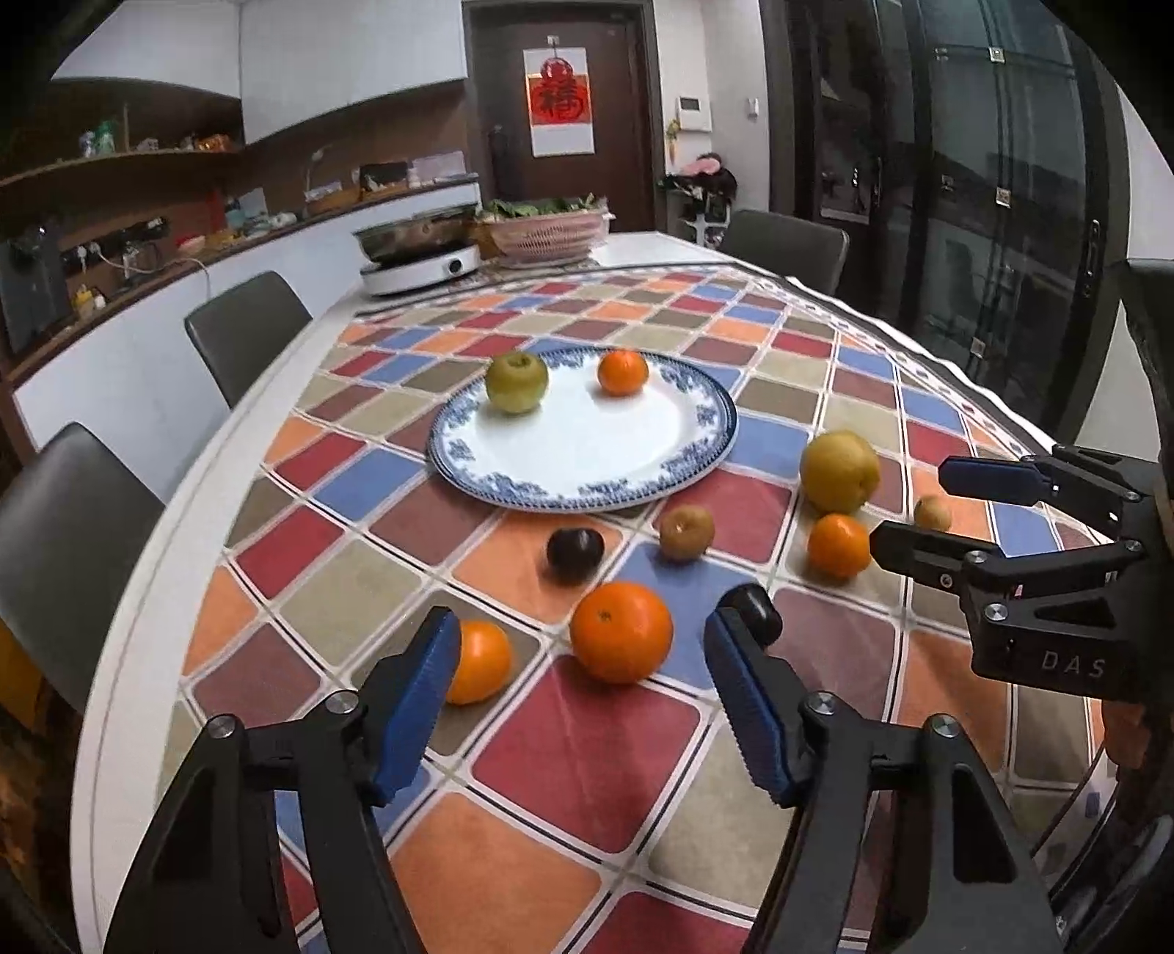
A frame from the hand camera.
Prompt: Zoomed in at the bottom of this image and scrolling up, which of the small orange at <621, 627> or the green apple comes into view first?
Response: The small orange

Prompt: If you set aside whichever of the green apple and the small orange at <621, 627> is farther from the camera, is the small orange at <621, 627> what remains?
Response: Yes

